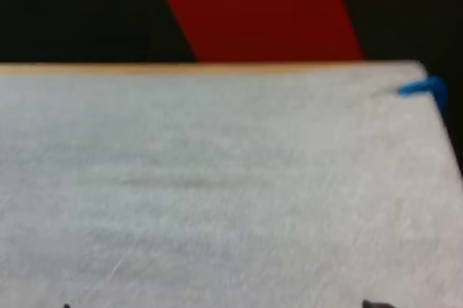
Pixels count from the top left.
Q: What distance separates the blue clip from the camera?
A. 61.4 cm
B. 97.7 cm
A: A
